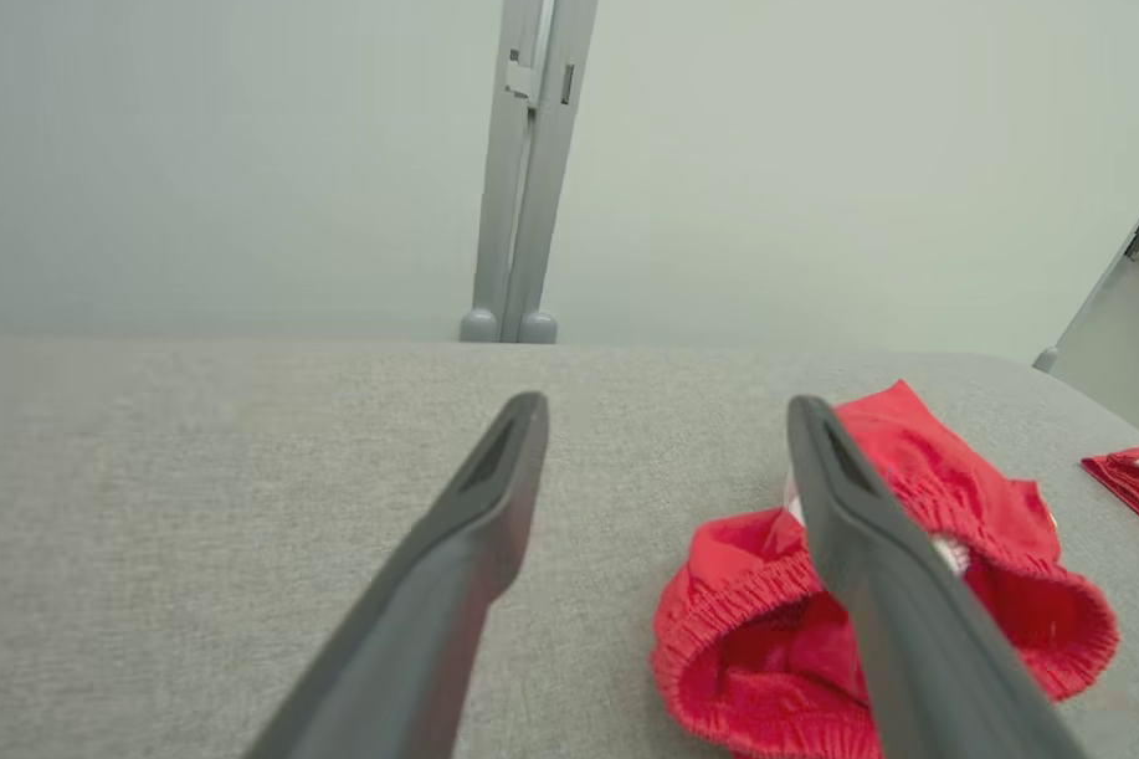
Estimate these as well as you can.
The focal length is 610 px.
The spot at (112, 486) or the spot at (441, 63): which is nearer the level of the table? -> The spot at (112, 486) is lower.
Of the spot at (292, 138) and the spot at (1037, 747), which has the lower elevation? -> It's the spot at (292, 138).
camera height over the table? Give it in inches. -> It's 7.4 inches up.
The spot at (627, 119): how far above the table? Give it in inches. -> It's 4.0 inches up.
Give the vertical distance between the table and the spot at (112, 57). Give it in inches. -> Its height is 3.0 inches.
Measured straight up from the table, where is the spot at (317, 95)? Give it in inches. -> Its height is 2.8 inches.
